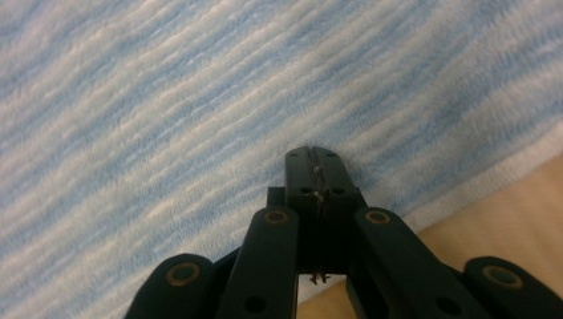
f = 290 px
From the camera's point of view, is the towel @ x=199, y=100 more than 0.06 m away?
yes
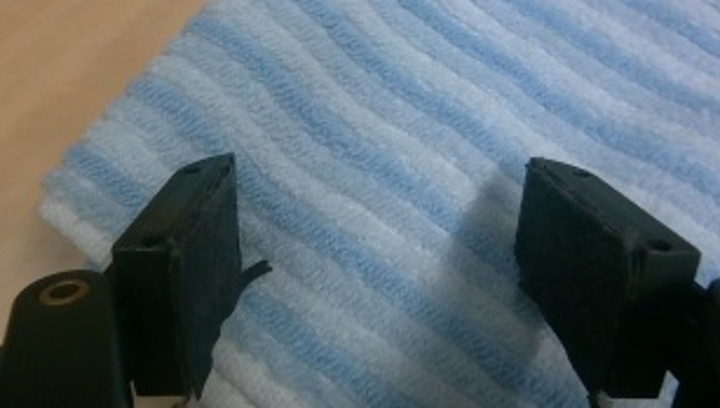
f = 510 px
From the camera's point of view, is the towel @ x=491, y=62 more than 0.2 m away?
no
